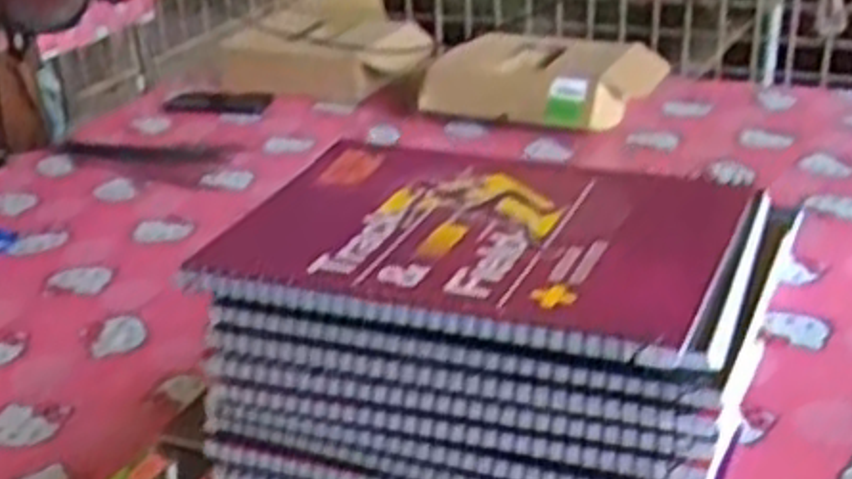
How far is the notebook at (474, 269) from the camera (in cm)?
45.6
